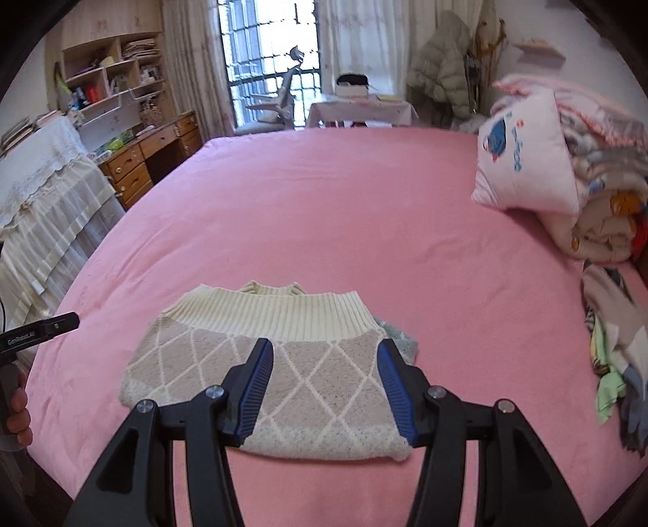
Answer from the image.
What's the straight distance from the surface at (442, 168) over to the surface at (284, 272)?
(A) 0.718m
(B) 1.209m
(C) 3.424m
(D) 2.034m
(A)
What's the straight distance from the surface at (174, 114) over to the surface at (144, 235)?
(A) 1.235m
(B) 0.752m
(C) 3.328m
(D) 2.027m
(D)
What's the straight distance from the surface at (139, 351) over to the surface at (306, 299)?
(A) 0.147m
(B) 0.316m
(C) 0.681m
(B)
